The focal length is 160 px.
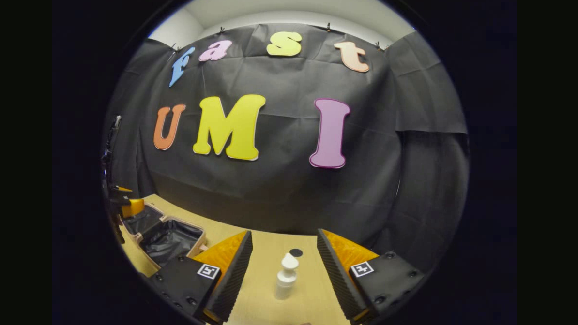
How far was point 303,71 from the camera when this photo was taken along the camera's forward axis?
2.061 feet

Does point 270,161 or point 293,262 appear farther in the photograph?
point 270,161

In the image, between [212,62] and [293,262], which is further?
[212,62]

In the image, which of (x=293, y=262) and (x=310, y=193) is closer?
(x=293, y=262)

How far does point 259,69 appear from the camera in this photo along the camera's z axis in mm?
632

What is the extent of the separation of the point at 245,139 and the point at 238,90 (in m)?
0.270

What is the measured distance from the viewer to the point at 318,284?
0.366 meters

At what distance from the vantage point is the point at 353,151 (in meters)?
0.658

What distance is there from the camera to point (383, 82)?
638 mm

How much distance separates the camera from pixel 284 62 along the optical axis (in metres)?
0.625

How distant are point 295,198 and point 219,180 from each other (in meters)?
0.357

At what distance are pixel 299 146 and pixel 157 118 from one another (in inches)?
33.72

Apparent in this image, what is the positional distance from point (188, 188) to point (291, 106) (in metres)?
0.668

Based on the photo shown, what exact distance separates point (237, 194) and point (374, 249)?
0.864 m

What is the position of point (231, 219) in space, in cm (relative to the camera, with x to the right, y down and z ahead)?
(-28.1, 31.5, 69.8)

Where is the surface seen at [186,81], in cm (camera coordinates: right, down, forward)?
(-56.4, -54.4, 64.7)

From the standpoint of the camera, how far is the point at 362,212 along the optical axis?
2.240 feet

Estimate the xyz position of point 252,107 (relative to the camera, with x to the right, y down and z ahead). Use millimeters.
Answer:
(-152, -273, 642)

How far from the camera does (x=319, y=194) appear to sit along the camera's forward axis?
67.2cm

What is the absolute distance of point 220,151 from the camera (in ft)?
2.176

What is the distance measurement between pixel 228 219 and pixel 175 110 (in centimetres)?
72.0
